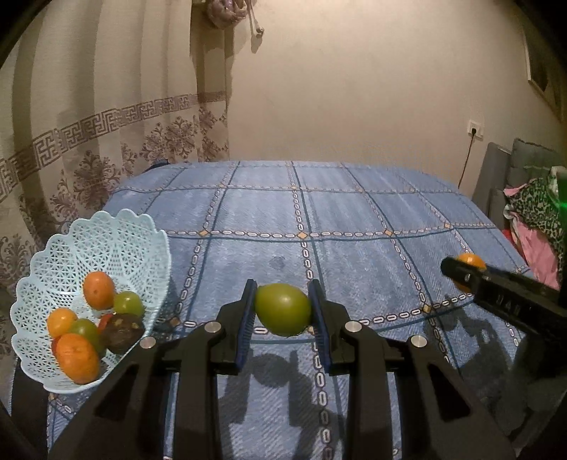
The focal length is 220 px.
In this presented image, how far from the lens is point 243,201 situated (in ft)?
1.086

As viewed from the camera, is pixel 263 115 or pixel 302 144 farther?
pixel 302 144

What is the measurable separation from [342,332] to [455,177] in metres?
1.587

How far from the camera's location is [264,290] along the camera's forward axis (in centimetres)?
10.7

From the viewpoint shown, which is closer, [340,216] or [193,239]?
[193,239]

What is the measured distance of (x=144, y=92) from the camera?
0.410 m

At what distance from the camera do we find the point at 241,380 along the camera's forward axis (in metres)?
0.137

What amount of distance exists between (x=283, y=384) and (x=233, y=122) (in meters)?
1.126

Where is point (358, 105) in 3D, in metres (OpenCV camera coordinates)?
(0.394, -0.651, 0.930)

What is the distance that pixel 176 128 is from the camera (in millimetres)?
581

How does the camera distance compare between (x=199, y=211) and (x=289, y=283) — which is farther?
(x=199, y=211)

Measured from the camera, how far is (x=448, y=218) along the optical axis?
1.010 feet

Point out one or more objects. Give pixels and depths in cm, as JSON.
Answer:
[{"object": "round green fruit", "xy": [282, 310], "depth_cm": 9.8}]

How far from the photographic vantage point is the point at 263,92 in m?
0.915

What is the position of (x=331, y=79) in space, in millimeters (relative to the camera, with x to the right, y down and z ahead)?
(249, -752, 861)

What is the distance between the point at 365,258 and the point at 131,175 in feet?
1.948

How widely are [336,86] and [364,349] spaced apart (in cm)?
114.6

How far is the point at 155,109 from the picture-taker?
464 millimetres
